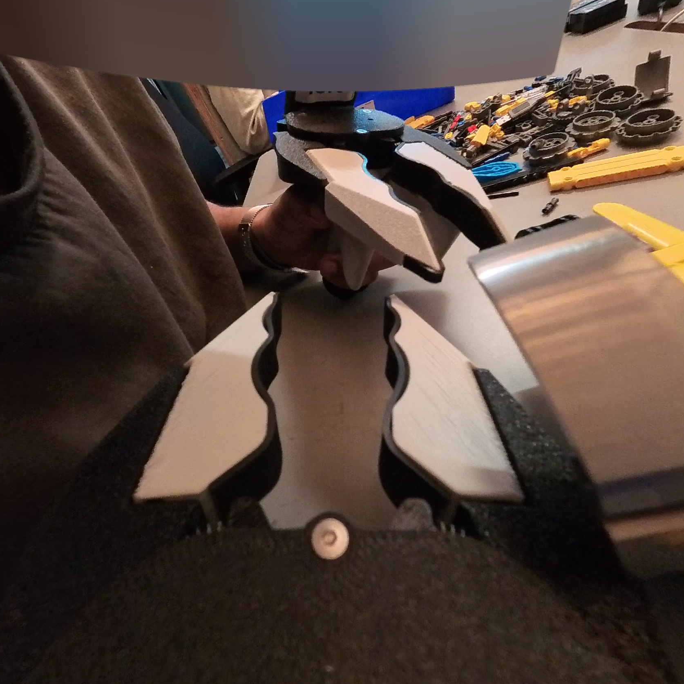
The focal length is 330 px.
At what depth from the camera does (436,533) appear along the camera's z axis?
0.178 feet

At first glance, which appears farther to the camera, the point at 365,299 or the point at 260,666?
the point at 365,299

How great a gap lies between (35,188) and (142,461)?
146 mm

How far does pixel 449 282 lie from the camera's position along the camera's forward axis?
248mm

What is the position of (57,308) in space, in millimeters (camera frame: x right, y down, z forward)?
(-126, -15, 144)

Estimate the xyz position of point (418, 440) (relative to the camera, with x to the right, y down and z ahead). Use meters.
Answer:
(0.017, 0.022, 0.074)

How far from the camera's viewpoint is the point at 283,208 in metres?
0.205

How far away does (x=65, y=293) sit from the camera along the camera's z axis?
0.482 ft

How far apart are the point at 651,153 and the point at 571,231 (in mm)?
291

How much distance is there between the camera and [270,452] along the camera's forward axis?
0.072m

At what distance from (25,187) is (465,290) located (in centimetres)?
24.5

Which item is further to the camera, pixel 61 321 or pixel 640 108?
pixel 640 108

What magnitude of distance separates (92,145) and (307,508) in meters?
0.236

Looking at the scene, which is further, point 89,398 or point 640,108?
point 640,108

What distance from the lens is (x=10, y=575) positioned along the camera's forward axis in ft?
0.403

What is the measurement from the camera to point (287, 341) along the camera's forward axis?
0.270 metres

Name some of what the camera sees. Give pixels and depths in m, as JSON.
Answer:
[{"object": "long yellow beam", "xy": [623, 166], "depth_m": 0.250}]

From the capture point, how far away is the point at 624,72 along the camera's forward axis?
14.17 inches
